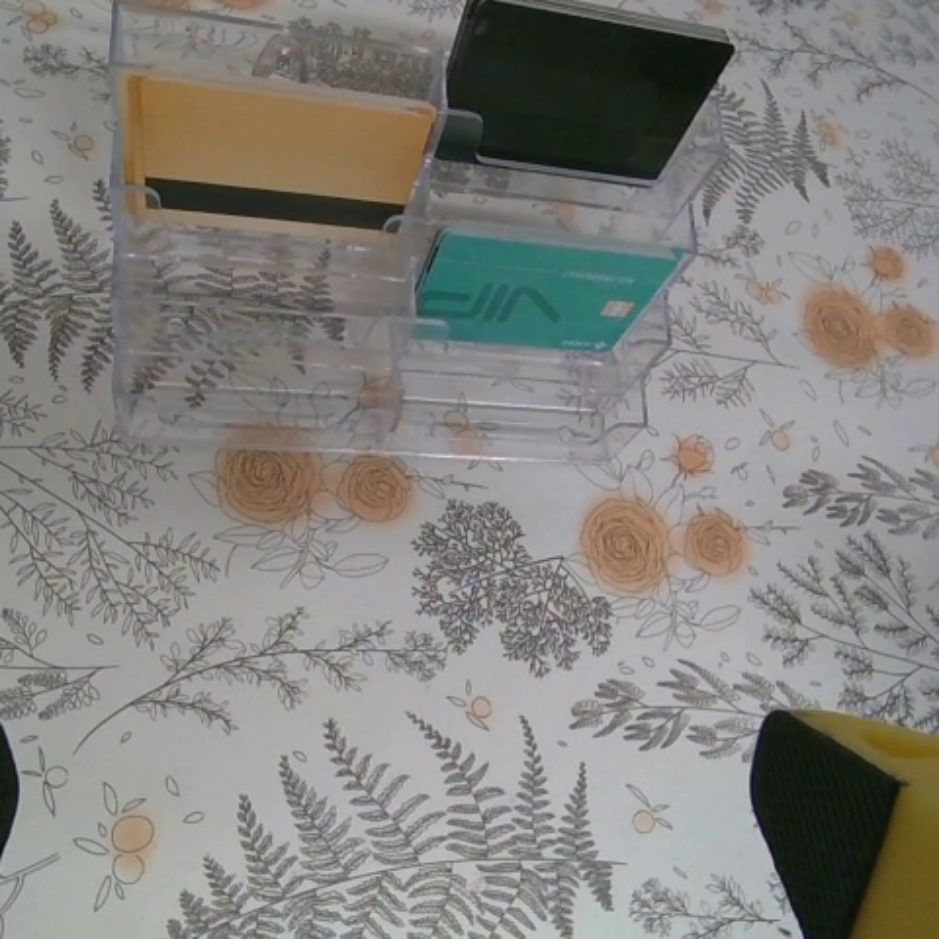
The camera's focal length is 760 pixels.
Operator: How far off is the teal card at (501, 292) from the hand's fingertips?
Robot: 0.206 m
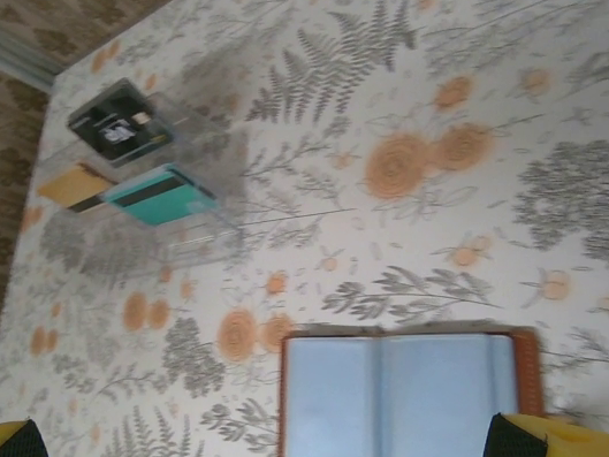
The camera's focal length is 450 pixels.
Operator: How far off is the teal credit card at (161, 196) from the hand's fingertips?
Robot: 0.299 m
